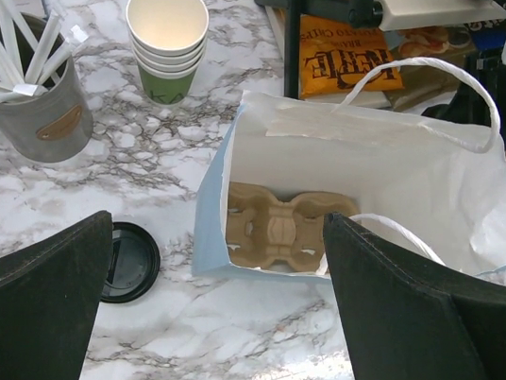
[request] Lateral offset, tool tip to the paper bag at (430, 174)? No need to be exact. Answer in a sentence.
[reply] Lining my fingers up with the paper bag at (430, 174) takes a sideways move of 0.19 m right.
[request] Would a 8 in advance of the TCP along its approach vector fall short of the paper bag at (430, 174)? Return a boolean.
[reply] false
